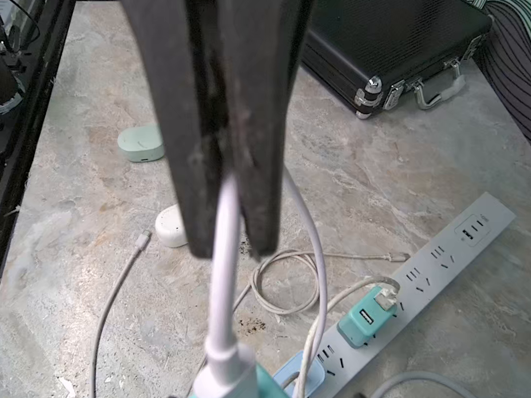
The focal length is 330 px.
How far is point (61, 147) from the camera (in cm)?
44.3
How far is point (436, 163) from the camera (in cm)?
47.3
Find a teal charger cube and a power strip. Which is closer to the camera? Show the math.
Teal charger cube: pixel (375, 309), depth ≈ 28.3 cm
Power strip: pixel (461, 241), depth ≈ 37.5 cm
Comparison: 28.3 < 37.5
Answer: teal charger cube
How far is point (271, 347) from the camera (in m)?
0.336
